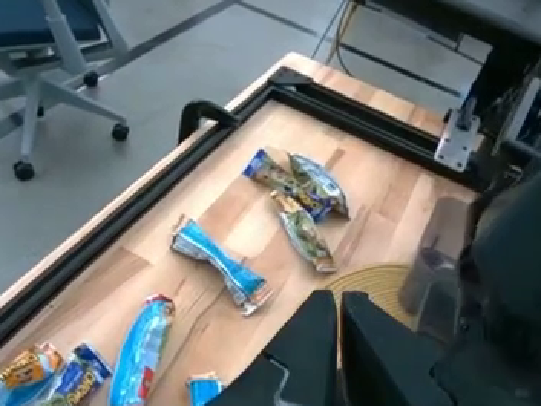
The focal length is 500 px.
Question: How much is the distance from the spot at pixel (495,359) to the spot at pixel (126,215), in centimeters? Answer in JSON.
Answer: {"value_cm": 44.4}

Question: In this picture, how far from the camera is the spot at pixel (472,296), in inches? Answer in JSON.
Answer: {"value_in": 9.9}

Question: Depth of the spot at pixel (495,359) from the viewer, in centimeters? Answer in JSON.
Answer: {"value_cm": 22.0}

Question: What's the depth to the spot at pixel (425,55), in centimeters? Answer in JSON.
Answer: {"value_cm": 322.6}

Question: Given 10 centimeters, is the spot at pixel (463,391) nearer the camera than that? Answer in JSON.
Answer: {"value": true}

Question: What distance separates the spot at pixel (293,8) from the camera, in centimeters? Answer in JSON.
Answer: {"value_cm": 321.9}

